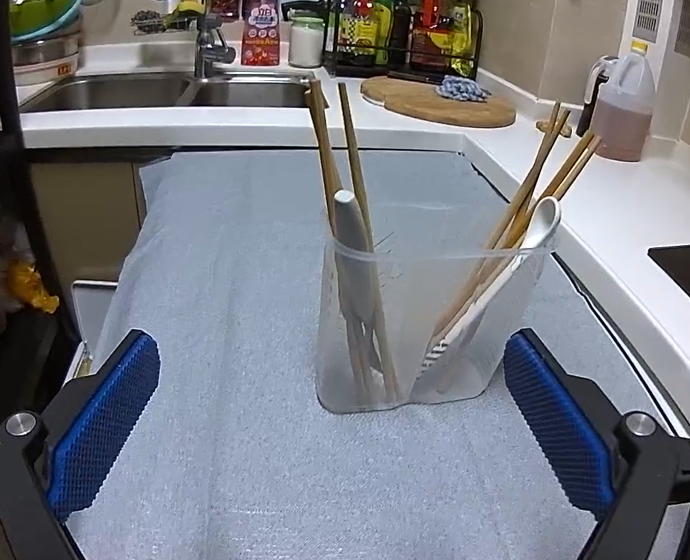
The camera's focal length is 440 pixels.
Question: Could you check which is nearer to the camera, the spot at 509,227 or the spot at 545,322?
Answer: The spot at 509,227.

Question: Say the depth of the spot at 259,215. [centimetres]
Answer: About 54.0 centimeters.

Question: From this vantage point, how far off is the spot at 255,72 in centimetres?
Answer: About 103.5 centimeters.

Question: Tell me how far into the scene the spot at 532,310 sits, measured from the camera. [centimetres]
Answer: About 43.7 centimeters.

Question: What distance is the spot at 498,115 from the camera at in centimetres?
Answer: About 81.0 centimeters.

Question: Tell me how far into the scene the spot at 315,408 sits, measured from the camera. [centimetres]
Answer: About 33.0 centimeters.

